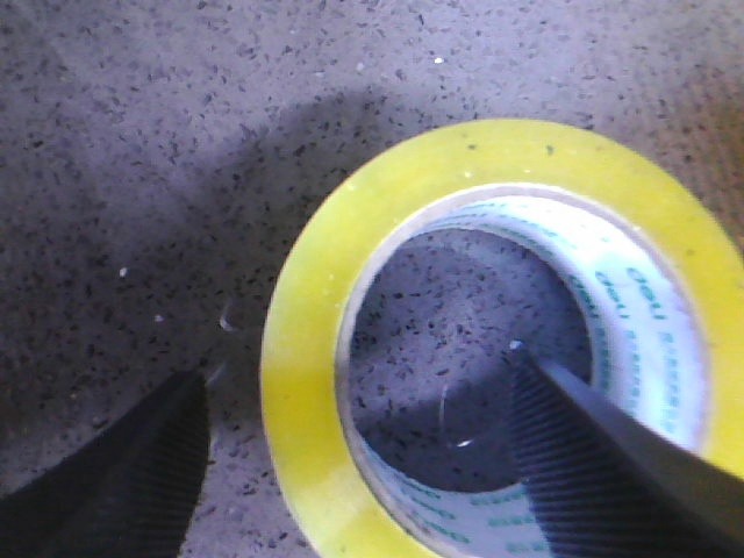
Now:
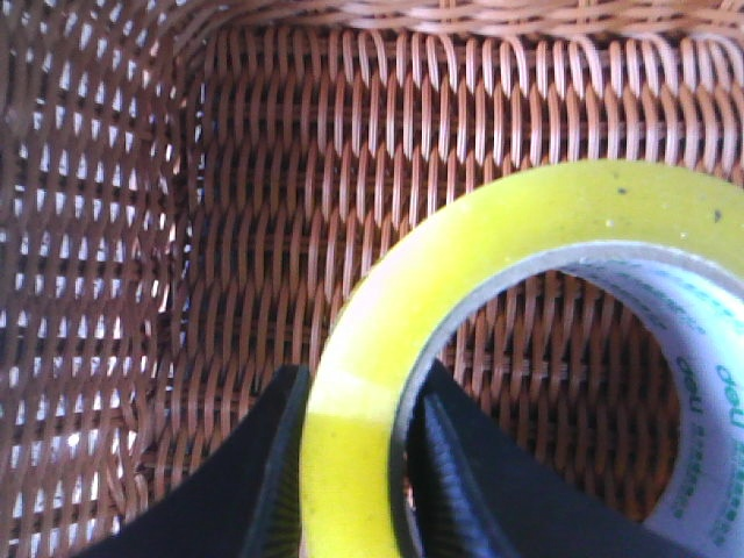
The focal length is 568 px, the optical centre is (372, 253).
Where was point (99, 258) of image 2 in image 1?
out of view
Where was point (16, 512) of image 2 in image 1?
out of view
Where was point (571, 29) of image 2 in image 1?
out of view
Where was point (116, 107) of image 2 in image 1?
out of view
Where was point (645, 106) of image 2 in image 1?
out of view
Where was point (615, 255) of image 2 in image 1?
moved
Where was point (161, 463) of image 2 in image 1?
out of view
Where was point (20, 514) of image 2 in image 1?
out of view
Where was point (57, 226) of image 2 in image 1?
out of view
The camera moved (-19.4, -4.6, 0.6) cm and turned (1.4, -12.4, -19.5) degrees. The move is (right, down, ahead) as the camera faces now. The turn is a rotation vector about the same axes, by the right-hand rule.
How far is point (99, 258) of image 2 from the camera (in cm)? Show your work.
Match in image 1: out of view, so can't triangulate
Depth: about 16.5 cm
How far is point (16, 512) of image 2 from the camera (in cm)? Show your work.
Match in image 1: out of view, so can't triangulate
Depth: about 14.4 cm
